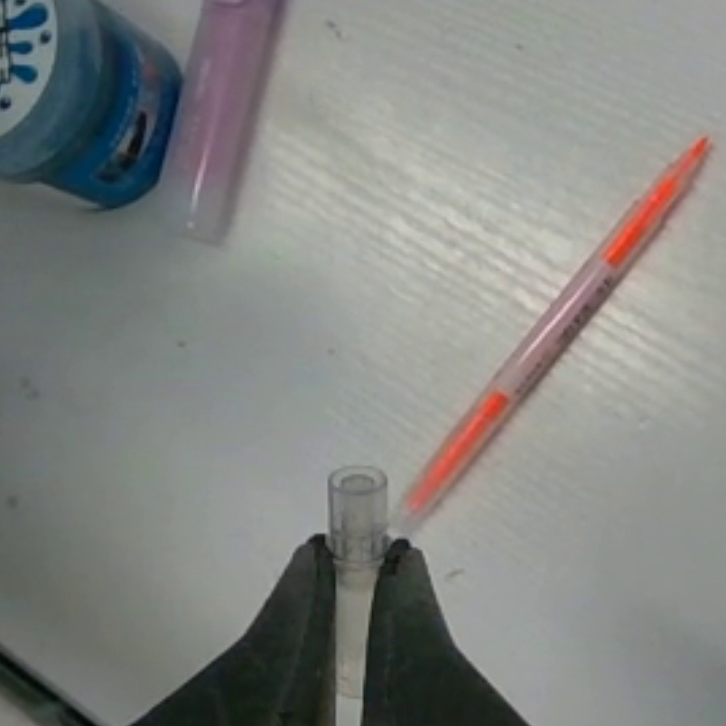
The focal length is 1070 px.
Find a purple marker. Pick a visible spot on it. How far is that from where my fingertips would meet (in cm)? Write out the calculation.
Where the fingertips would meet: at (361, 573), depth: about 14.9 cm
Purple marker: at (239, 39), depth: about 33.3 cm
Forward = object depth - fingertip depth = 33.3 - 14.9 = 18.4 cm
Right of the fingertips: about -4.6 cm
Down from the fingertips: about -14.4 cm
Distance = sqrt(forward^2 + right^2 + down^2) = sqrt(18.4^2 + (-4.6)^2 + (-14.4)^2) = 23.8 cm
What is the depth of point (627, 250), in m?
0.303
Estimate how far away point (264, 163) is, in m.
0.341
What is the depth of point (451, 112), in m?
0.324
